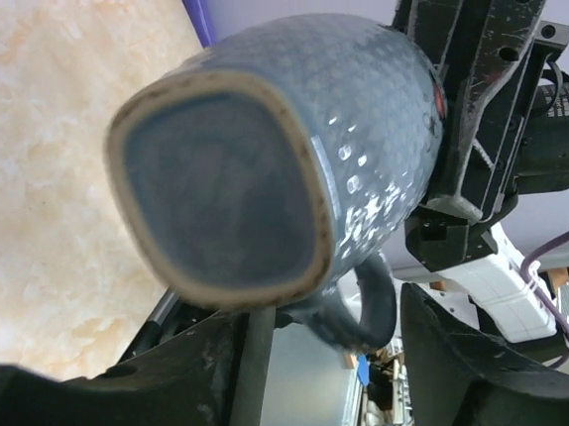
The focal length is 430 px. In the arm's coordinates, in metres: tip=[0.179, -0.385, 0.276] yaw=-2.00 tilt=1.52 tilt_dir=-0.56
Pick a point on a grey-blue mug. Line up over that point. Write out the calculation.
Grey-blue mug: at (273, 146)
Where the gripper would land: left of the image
Gap right in the image ≈ -0.082 m (measured in the arm's xy plane; from this camera angle, the point appears right of the landing spot)
Gap up in the image ≈ -0.012 m
Image right, in the arm's axes = (cos(yaw), sin(yaw)) = (cos(-2.00), sin(-2.00)) = (-0.416, -0.909)
Image up, in the arm's axes = (-sin(yaw), cos(yaw)) = (0.909, -0.416)
Move = gap right × image right + gap up × image up = -0.082 × (-0.416, -0.909) + (-0.012) × (0.909, -0.416) = (0.023, 0.080) m
New position = tip + move = (0.179, -0.385) + (0.023, 0.080) = (0.202, -0.305) m
Length of the move = √(0.023² + 0.080²) = 0.083 m
Lined up to begin with (within 0.02 m)? 0.083 ≥ 0.02, so no
